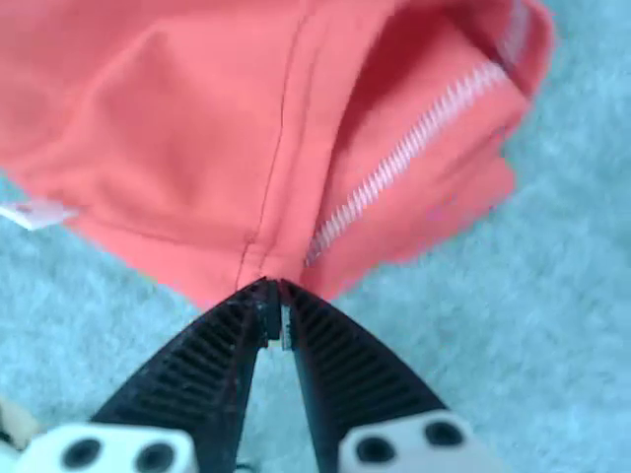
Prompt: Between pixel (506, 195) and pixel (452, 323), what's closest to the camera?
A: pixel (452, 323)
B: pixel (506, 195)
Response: B: pixel (506, 195)

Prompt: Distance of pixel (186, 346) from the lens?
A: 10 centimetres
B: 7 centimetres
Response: A: 10 centimetres

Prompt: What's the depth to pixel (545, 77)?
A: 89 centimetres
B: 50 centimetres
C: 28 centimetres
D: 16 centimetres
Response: D: 16 centimetres

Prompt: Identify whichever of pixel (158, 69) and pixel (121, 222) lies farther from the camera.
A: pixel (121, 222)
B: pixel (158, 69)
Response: A: pixel (121, 222)

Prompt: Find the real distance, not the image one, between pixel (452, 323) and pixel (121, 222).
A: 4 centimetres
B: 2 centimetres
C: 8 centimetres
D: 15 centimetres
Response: D: 15 centimetres

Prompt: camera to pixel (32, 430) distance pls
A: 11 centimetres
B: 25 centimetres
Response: B: 25 centimetres

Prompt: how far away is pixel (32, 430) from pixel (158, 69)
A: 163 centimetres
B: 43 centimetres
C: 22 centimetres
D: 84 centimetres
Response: C: 22 centimetres

